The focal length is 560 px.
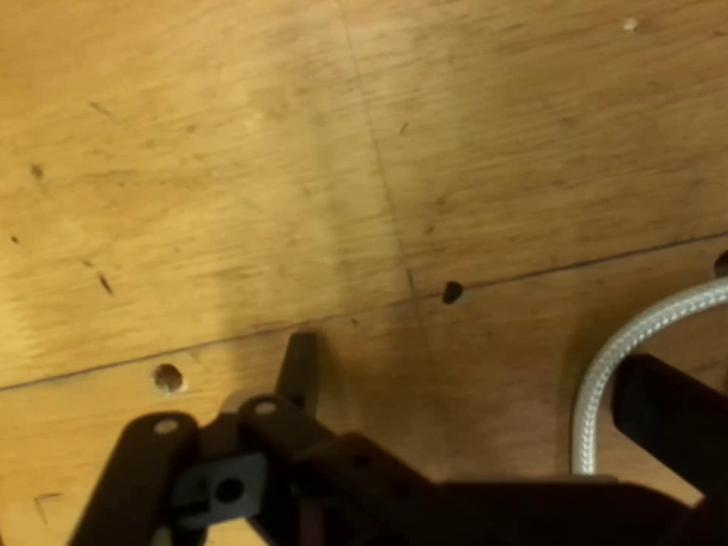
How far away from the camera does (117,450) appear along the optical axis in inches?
3.92

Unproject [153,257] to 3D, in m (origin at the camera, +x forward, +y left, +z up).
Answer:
(0.161, 0.061, 0.005)

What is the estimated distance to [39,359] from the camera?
0.175 meters

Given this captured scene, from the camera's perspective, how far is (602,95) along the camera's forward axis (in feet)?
0.443

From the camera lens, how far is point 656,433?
13.8cm

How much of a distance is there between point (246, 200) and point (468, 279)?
0.064 metres

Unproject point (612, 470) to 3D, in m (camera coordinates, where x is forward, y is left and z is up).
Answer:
(0.157, -0.070, -0.056)

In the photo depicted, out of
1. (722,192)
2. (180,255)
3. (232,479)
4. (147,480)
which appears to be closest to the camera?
(147,480)

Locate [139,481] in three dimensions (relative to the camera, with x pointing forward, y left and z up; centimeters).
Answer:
(9.1, 3.7, -3.4)

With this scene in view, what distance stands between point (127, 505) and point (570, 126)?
0.125 metres

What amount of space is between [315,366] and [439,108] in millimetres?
72

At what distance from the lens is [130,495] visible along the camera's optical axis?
8.8 cm

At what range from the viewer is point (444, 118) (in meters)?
0.141

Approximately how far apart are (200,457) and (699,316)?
0.413ft

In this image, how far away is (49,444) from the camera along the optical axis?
182 mm

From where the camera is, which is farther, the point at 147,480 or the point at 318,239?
the point at 318,239

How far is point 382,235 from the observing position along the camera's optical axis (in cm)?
15.0

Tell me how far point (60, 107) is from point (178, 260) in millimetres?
53

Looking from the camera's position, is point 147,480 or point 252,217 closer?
point 147,480

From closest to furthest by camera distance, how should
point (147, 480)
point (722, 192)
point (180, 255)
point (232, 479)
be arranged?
point (147, 480) → point (232, 479) → point (722, 192) → point (180, 255)

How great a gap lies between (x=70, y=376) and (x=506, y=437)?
135 millimetres

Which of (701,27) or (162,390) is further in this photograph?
(162,390)

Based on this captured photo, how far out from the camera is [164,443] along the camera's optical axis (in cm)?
10.0
